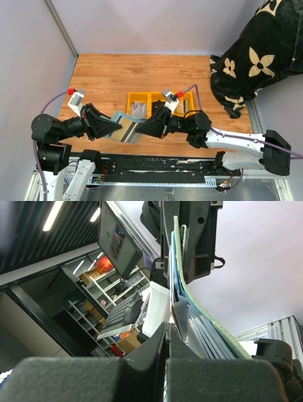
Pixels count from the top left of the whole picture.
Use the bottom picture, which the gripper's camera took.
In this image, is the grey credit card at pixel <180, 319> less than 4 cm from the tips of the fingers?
yes

